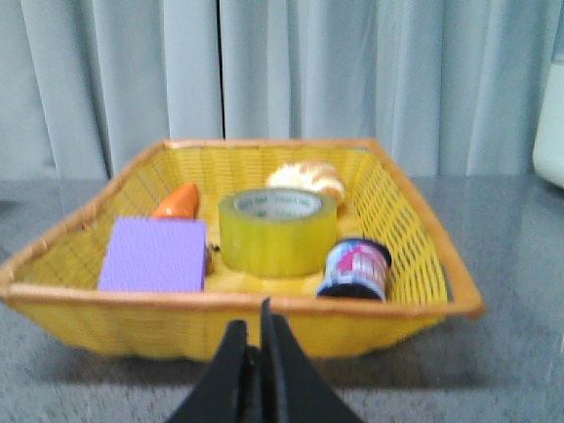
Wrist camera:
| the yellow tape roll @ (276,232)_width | 0.104 m |
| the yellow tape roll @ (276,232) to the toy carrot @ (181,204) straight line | 0.142 m |
